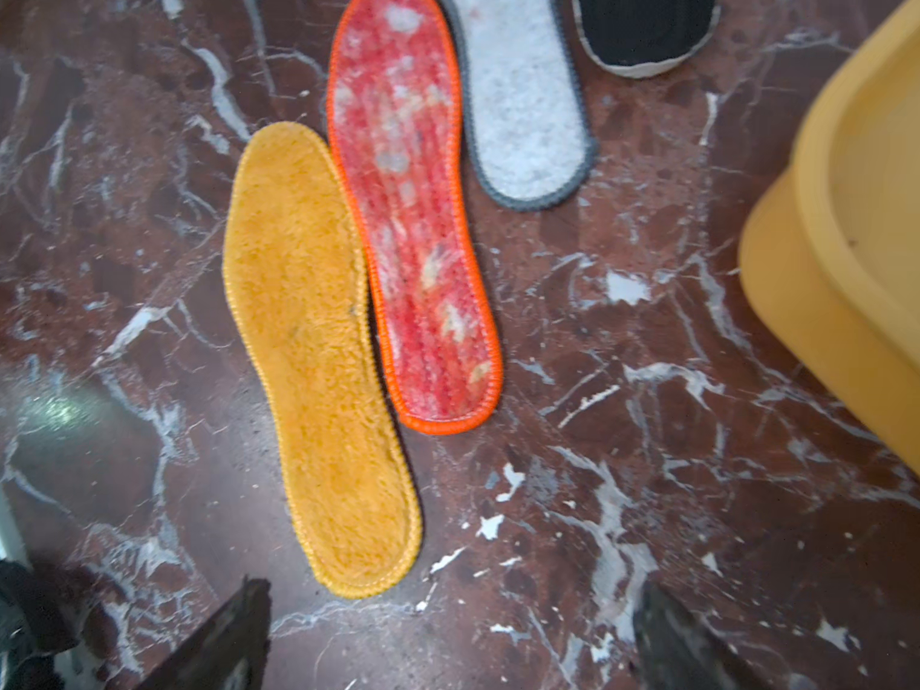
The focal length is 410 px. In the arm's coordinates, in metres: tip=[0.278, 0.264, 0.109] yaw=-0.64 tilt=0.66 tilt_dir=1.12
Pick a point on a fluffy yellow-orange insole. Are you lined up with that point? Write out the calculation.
Fluffy yellow-orange insole: pixel (294, 253)
Going straight down, the gripper lands at: (481, 522)
Offset right in the image ≈ -0.099 m
Offset up in the image ≈ 0.128 m
Image right, in the arm's axes = (cos(yaw), sin(yaw)) = (cos(-0.64), sin(-0.64)) = (0.802, -0.597)
Image up, in the arm's axes = (-sin(yaw), cos(yaw)) = (0.597, 0.802)
Move = offset right * image right + offset up * image up = -0.099 * (0.802, -0.597) + 0.128 * (0.597, 0.802) = (-0.003, 0.162) m
Goal = tip + move = (0.278, 0.264) + (-0.003, 0.162) = (0.275, 0.426) m
Length of the move = sqrt((-0.003)^2 + 0.162^2) = 0.162 m
Lined up (within 0.02 m)? 0.162 >= 0.02, so no
